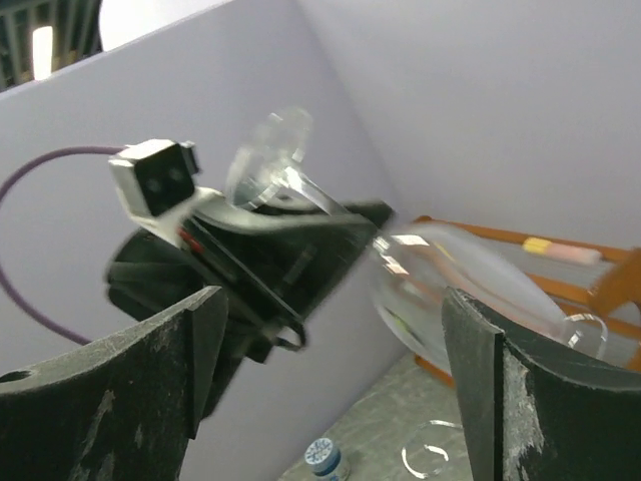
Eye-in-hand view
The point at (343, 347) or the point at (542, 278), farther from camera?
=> I think the point at (343, 347).
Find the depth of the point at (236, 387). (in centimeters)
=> I'd estimate 90.8 centimeters.
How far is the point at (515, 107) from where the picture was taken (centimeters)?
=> Roughly 67.1 centimeters from the viewpoint.
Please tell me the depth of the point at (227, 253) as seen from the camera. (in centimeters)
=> Maybe 26.9 centimeters.
